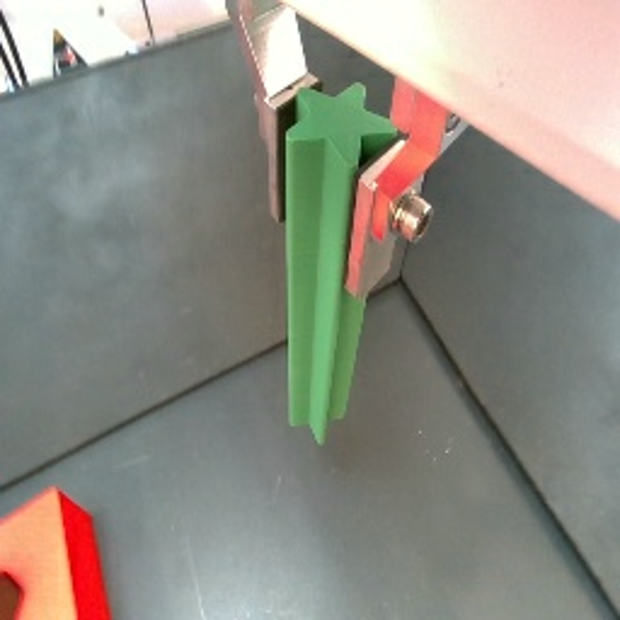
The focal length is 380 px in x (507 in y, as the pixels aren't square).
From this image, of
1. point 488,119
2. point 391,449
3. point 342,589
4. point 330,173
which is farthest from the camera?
point 391,449

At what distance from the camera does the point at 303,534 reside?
28.3cm

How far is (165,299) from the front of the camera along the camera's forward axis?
32.2cm

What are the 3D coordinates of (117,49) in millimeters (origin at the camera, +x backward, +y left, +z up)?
(-444, 219, 233)

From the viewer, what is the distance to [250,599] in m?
0.264

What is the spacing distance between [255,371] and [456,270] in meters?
0.196

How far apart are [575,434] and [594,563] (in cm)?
6.3

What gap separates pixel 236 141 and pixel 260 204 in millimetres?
45

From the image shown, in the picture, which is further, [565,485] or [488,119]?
[565,485]

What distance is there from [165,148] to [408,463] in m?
0.276

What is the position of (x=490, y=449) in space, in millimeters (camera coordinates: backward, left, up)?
(-307, -153, -83)

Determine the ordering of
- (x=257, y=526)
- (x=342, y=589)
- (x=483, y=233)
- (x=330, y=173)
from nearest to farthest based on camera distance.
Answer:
1. (x=330, y=173)
2. (x=342, y=589)
3. (x=257, y=526)
4. (x=483, y=233)

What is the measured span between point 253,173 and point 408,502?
9.46 inches

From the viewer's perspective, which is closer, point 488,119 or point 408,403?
point 488,119

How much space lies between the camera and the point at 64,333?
0.992 ft

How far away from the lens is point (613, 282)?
10.45 inches

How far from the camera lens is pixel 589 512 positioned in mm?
258

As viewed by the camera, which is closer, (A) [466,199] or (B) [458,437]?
(B) [458,437]

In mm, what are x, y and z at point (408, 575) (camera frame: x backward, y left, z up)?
(-267, -75, -140)

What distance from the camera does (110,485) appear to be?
0.305m

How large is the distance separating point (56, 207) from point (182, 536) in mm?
214

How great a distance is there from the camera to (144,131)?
30.5cm

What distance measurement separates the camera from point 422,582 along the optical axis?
10.40 inches
